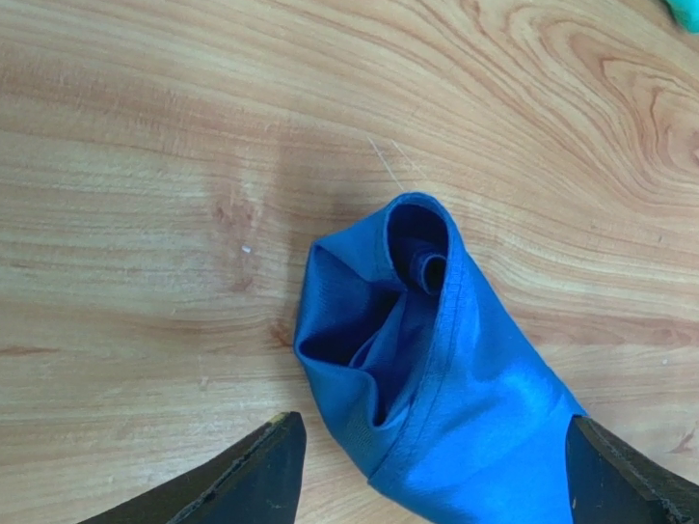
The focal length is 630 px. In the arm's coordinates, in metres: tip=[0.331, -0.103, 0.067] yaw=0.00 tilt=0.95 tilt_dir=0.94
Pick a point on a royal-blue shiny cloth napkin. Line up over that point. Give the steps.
Royal-blue shiny cloth napkin: pixel (448, 407)
Going straight down, the gripper lands at: (375, 410)
Gap right in the image ≈ 0.019 m
Gap up in the image ≈ -0.001 m
Image right, in the arm's axes = (cos(yaw), sin(yaw)) = (cos(0.00), sin(0.00)) = (1.000, 0.000)
Image up, in the arm's axes = (-sin(yaw), cos(yaw)) = (0.000, 1.000)
Move = gap right · image right + gap up · image up = 0.019 · (1.000, 0.000) + (-0.001) · (0.000, 1.000) = (0.019, -0.001) m
Target = tip + move = (0.331, -0.103) + (0.019, -0.001) = (0.350, -0.104) m
Distance to move = √(0.019² + (-0.001)²) = 0.019 m
Lined up before moving (within 0.02 m)? 0.019 < 0.02, so yes
